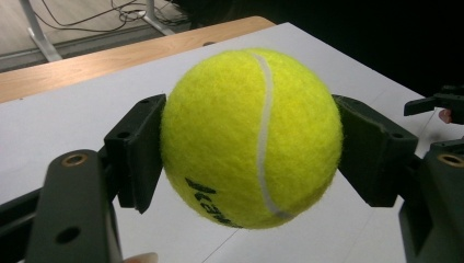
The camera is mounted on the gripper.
Question: Give your best guess for how wide the tennis ball is. Report lengths in inches. Roughly is fine. Don't use digits.
Answer: two inches

